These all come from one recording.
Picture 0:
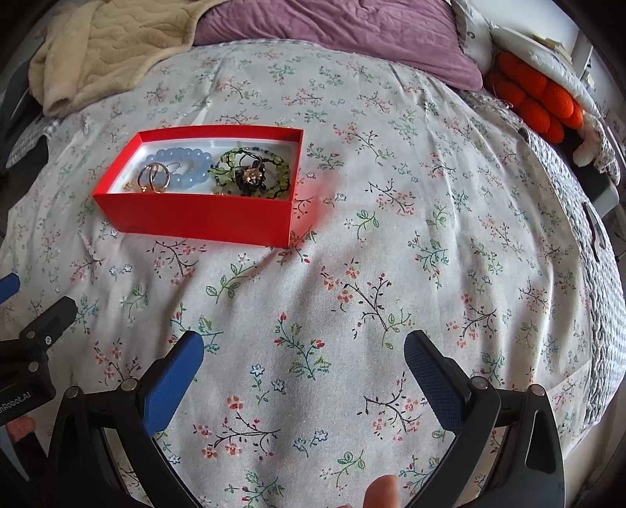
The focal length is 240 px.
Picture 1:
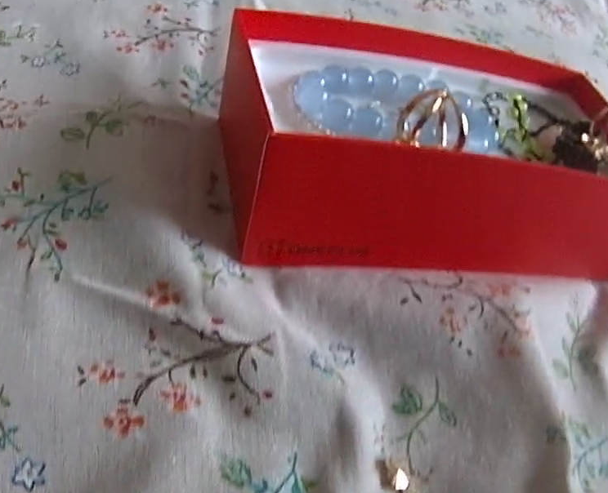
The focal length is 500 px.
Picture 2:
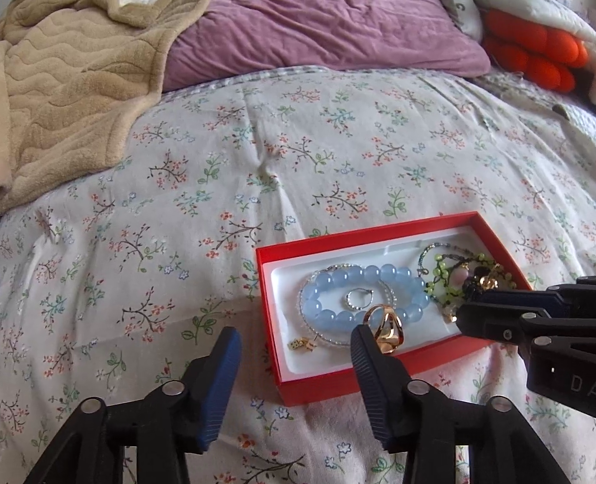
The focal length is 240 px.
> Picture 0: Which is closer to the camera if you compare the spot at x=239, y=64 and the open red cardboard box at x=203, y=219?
the open red cardboard box at x=203, y=219
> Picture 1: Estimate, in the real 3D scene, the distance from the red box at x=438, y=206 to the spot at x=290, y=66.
about 0.086 metres
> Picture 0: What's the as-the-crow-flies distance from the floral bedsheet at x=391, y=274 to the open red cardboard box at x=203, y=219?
about 0.156 metres
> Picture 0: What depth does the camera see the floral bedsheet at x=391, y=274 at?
about 0.192 metres
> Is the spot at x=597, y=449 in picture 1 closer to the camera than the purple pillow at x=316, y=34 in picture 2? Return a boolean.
true
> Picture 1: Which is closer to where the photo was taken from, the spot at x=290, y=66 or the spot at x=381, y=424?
the spot at x=381, y=424
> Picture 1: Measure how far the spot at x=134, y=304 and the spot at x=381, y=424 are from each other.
about 0.087 metres
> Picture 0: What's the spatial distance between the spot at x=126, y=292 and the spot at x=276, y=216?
about 0.148 metres
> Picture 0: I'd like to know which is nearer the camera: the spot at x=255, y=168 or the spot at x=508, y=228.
the spot at x=255, y=168
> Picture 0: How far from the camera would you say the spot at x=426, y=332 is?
about 0.173 metres
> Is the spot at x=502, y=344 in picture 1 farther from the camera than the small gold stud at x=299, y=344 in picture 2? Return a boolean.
true
